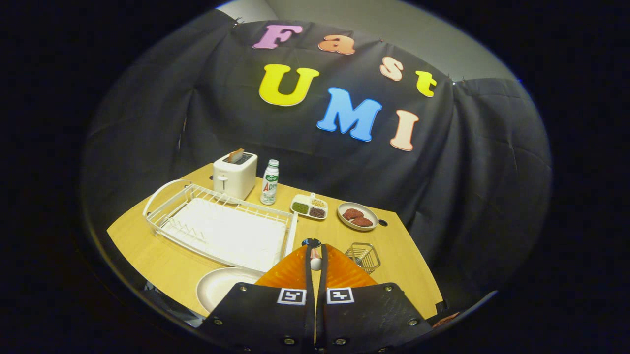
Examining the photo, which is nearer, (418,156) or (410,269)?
(410,269)

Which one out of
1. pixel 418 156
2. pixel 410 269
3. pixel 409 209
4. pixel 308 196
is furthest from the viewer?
pixel 409 209

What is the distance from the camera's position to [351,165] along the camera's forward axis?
93.9 centimetres

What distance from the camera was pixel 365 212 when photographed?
2.380ft

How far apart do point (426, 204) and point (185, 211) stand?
51.31 inches

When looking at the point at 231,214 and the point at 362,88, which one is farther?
the point at 362,88

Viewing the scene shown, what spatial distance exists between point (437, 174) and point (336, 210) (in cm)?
79.5

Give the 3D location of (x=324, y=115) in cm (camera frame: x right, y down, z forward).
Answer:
(3.0, -43.6, 82.9)

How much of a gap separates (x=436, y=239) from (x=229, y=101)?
1.629 meters

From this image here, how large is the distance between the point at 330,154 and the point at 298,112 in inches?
13.16

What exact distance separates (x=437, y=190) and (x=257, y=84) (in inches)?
54.00

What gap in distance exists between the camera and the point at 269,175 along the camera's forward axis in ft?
1.768

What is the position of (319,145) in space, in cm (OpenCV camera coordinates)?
(0.5, -24.9, 88.7)

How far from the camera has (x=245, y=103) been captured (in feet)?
2.462

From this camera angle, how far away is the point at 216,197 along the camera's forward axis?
0.487 meters

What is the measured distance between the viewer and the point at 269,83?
726 millimetres

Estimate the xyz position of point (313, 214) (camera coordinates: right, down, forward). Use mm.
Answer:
(-21, 135, 612)

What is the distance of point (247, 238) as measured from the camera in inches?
15.70

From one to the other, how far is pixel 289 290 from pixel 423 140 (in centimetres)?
115.1

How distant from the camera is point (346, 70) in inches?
28.67

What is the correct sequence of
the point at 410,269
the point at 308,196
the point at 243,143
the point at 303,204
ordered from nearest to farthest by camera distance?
the point at 410,269, the point at 303,204, the point at 308,196, the point at 243,143

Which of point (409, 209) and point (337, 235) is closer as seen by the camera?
point (337, 235)

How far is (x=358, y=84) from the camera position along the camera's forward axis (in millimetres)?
768
